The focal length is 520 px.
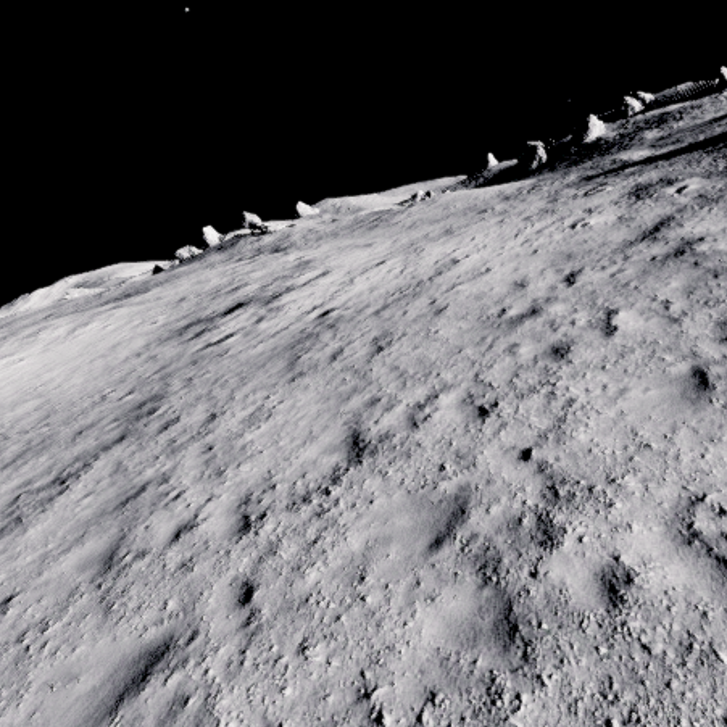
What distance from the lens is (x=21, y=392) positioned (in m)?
15.5

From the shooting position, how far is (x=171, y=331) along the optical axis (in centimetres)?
1841

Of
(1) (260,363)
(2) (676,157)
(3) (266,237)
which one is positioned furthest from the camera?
(3) (266,237)

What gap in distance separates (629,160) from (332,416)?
28420 millimetres

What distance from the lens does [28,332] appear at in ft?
67.3

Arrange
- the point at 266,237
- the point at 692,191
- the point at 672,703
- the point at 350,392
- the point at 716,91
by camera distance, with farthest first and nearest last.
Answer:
the point at 716,91 → the point at 266,237 → the point at 692,191 → the point at 350,392 → the point at 672,703

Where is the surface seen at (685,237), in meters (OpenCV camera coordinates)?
(7.97, -3.08, 13.28)

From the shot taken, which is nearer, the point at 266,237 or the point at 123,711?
the point at 123,711

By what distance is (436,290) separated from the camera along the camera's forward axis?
15.0 m

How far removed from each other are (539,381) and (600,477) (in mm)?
2681

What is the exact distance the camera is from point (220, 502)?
318 inches

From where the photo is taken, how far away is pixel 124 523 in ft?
27.0

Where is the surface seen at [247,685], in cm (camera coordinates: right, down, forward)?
(-118, 326, 501)

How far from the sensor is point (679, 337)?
8956 millimetres

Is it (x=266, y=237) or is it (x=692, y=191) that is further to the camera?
(x=266, y=237)

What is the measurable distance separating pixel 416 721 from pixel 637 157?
33.4 meters

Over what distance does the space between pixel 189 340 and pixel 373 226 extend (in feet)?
73.4

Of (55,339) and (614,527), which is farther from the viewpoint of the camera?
(55,339)

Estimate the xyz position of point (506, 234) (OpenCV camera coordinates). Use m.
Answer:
(5.12, -4.58, 18.99)

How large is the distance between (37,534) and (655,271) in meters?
13.5

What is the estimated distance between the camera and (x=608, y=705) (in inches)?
161

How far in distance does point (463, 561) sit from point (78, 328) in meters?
19.8

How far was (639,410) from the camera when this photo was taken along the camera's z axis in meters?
7.45
